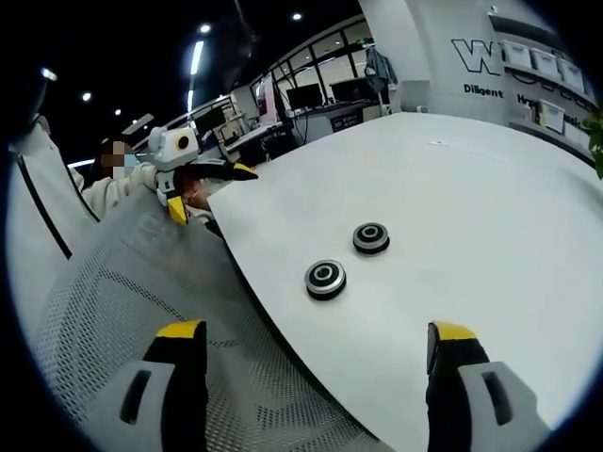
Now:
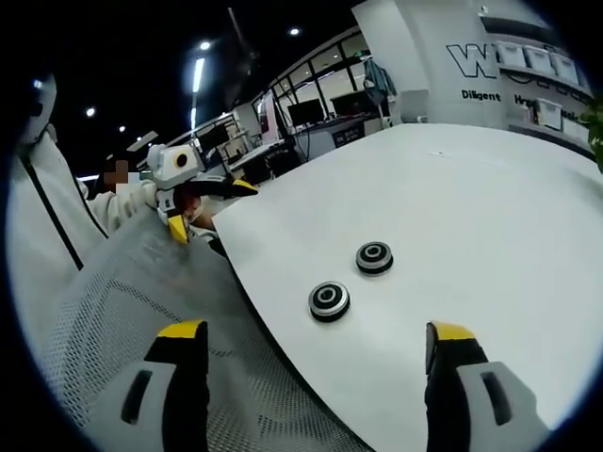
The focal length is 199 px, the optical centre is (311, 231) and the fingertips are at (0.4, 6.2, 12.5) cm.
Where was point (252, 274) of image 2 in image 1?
[248, 254]
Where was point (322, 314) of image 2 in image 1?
[318, 291]
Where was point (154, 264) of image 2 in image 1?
[149, 244]
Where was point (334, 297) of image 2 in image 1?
[330, 275]
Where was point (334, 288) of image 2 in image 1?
[331, 266]
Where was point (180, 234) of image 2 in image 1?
[179, 216]
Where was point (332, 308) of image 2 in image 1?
[328, 286]
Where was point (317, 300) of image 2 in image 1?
[314, 278]
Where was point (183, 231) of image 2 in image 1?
[182, 212]
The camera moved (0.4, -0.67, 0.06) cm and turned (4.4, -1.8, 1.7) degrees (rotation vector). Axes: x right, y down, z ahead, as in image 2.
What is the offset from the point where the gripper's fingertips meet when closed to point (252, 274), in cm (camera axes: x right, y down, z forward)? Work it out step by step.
Same point in image 1: (248, 254)
Lens distortion: small
With the camera's turn undone = (248, 254) rotated by (-4.4, 1.8, -1.7) degrees = (255, 271)
Parallax in x = 255 - 252 = 3 px, too small to triangulate
Estimated depth ~ 29.5 cm
Right of the camera ~ -9.1 cm
Down from the camera ~ 6.7 cm
From the fingertips = (right, down, depth) - fingertips = (-9.1, 6.7, 29.5) - (0.4, 6.2, 12.5) = (-9.5, 0.5, 17.0) cm
Between the fingers? no
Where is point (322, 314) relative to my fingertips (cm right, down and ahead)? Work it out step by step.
Same point in image 1: (318, 291)
Lens distortion: small
With the camera's turn undone = (318, 291) rotated by (-4.4, 1.8, -1.7) degrees = (327, 308)
Parallax in y = 308 - 314 = -6 px, too small to triangulate
Estimated depth ~ 18.2 cm
Right of the camera ~ 1.1 cm
Down from the camera ~ 8.1 cm
From the fingertips = (right, down, depth) - fingertips = (1.1, 8.1, 18.2) - (0.4, 6.2, 12.5) = (0.7, 1.9, 5.7) cm
Between the fingers? no
